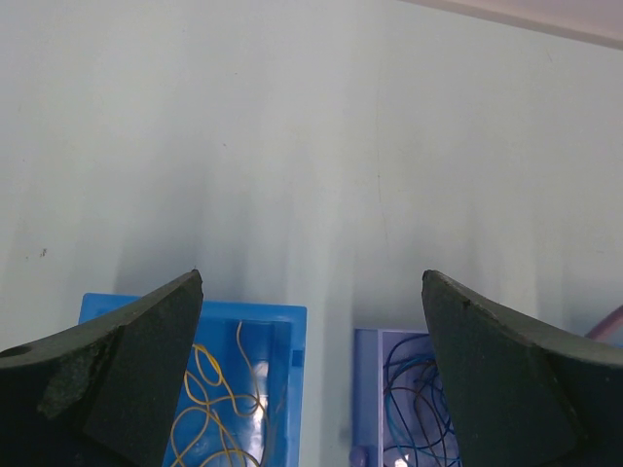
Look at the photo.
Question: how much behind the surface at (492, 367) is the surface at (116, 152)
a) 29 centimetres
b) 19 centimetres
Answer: a

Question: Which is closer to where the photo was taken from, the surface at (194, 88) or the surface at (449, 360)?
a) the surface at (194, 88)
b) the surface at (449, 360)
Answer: b

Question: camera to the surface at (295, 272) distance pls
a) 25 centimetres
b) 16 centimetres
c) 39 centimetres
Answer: c

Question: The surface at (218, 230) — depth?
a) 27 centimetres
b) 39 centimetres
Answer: b

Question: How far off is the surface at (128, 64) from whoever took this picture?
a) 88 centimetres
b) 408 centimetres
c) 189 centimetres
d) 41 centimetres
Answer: d

